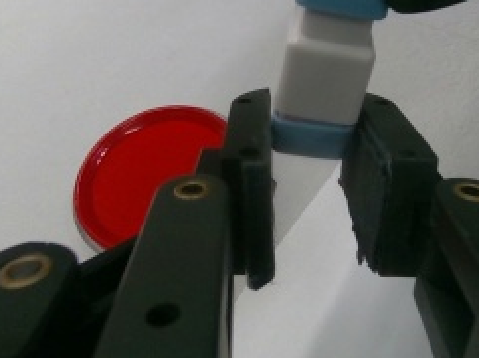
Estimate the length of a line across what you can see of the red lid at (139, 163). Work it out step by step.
Real size ≈ 7.2 cm
Edge pixels: (79, 227), (194, 107)
Apparent size = √((194 - 79)² + (227 - 107)²) = 166 px
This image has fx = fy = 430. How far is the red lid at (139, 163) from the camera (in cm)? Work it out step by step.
Distance from the camera = focal length · real size / apparent size = 430 · 7.2 / 166 = 18.7 cm
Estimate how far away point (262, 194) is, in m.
0.08
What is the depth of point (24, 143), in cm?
22.4
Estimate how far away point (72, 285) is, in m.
0.06
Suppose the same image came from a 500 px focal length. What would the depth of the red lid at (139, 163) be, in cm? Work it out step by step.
Distance from the camera = focal length · real size / apparent size = 500 · 7.2 / 166 = 21.7 cm
